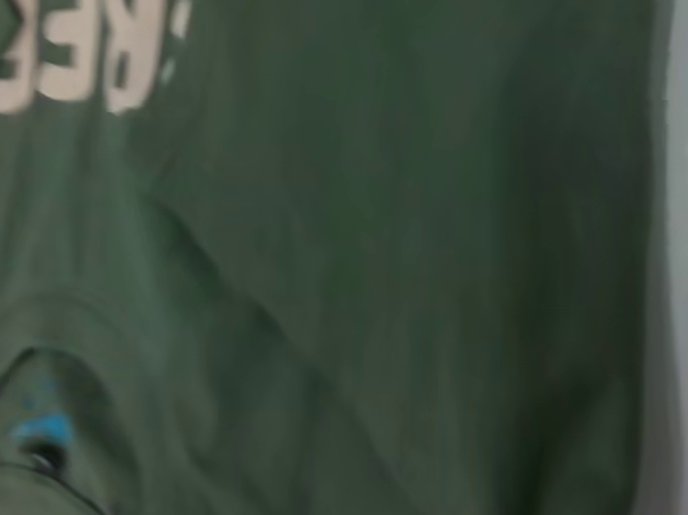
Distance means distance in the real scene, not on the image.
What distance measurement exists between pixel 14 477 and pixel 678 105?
28.7cm

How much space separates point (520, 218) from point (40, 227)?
0.685 feet

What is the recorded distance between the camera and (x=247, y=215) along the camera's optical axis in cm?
26.4

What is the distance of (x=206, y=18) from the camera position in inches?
11.17

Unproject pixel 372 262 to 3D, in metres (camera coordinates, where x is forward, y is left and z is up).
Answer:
(0.237, -0.007, -0.001)

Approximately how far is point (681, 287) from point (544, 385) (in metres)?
0.037

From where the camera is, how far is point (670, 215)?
0.639 ft

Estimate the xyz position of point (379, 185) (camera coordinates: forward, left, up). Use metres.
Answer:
(0.235, -0.009, 0.019)

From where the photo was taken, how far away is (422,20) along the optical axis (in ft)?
0.742

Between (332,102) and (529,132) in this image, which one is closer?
(529,132)

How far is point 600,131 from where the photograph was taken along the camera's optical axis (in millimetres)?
204

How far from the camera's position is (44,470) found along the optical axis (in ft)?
1.145

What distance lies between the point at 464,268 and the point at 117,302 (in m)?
0.143

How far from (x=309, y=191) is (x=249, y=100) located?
0.120ft

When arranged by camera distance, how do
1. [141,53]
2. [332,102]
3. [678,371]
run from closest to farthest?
1. [678,371]
2. [332,102]
3. [141,53]

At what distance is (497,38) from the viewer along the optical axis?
21.2cm

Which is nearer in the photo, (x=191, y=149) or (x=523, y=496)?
(x=523, y=496)

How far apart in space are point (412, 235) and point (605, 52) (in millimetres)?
62

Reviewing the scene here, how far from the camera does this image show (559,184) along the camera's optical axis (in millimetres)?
208

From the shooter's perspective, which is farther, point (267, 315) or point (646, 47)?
point (267, 315)

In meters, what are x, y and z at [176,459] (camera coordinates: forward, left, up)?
(0.290, 0.052, -0.063)

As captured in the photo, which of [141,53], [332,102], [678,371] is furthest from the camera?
[141,53]

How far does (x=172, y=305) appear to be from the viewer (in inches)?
11.49
